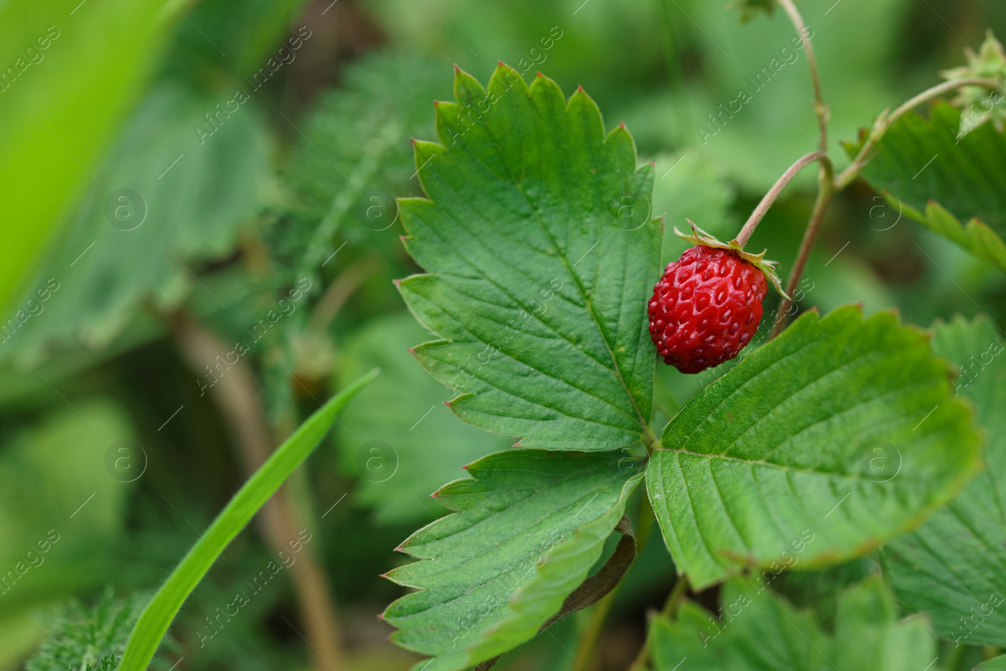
> the spot at pixel (685, 198) or the strawberry stem @ (774, 195) nearer to camera
The strawberry stem @ (774, 195).
> what is distance of the spot at pixel (976, 103) to the camera
Roughly 116 millimeters.
> How far does the spot at pixel (981, 156) lie from the point of view of this shot?
Roughly 116 millimeters.
> Find the distance between the red strawberry fruit @ (707, 307) and the camera.
Roughly 95 millimeters.
> How far off is the green calyx @ (737, 251) from whoever took this picture?
Roughly 98 millimeters.
> how far is the strawberry stem @ (774, 195) from the green leaf @ (536, 265) in real life
Roughly 25 millimeters.
> Out of the spot at pixel (701, 553) and the hairy stem @ (805, 244), which is closer in?
The spot at pixel (701, 553).
